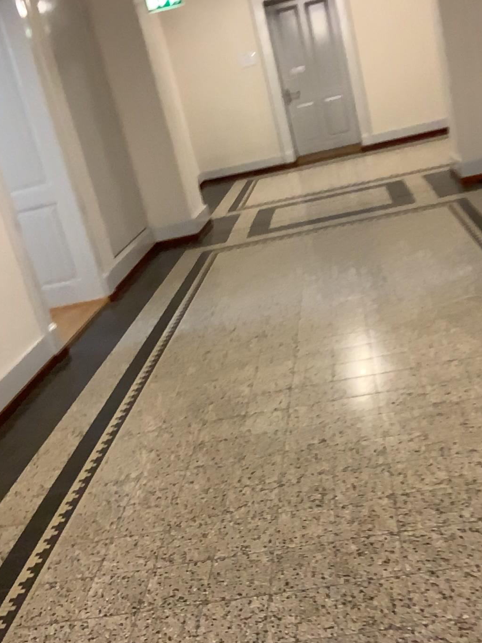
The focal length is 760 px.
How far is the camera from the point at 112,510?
2.91 m

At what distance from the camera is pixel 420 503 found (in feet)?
8.09

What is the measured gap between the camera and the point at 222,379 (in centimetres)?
387

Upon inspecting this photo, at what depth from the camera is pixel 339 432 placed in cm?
305

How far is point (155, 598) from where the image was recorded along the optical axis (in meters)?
2.35

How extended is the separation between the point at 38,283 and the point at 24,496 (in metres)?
2.09

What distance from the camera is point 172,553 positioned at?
2.55 m

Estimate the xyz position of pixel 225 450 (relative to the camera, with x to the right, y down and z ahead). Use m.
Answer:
(-0.06, 0.53, 3.15)

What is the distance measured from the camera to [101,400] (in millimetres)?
3986

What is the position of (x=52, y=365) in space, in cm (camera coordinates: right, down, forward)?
(-115, 27, 472)

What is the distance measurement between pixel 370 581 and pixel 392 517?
0.30 meters

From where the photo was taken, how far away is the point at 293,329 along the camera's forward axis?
4.31m

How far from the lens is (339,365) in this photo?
3683 mm

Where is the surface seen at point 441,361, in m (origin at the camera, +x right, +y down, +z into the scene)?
(0.92, 0.18, 3.43)
